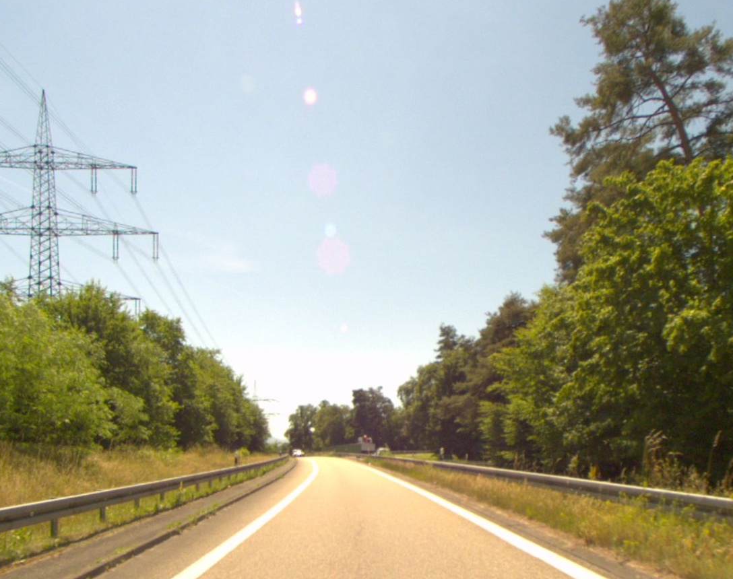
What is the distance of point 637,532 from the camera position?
7.49 meters

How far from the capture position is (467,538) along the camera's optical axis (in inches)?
384

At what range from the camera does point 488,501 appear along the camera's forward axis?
1420cm

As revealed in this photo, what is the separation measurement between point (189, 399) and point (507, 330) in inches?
1061

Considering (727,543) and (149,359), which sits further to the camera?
(149,359)

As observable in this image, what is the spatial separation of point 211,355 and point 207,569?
70826 mm

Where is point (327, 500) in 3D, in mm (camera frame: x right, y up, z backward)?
(-1204, -6397, -17923)

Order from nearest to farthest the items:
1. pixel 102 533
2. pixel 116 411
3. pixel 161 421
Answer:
pixel 102 533
pixel 116 411
pixel 161 421

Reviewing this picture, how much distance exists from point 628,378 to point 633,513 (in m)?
6.16

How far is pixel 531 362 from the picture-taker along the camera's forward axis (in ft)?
67.0

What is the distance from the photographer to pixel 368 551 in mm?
8979

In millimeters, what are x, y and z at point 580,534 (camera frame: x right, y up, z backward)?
(3119, -3492, -8307)

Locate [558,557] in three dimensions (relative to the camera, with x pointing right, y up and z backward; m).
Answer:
(2.68, -3.67, -7.90)

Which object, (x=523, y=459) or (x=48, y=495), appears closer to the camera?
(x=48, y=495)

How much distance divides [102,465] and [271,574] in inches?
613

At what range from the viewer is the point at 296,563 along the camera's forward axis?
838cm

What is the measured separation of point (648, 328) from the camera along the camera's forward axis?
1402cm

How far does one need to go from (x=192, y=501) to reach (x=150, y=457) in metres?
11.7

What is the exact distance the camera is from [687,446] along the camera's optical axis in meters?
11.4

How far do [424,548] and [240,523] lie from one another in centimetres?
570

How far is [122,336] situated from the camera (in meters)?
35.1

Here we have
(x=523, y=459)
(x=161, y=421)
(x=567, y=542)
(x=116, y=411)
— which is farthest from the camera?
(x=161, y=421)

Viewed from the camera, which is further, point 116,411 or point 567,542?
point 116,411
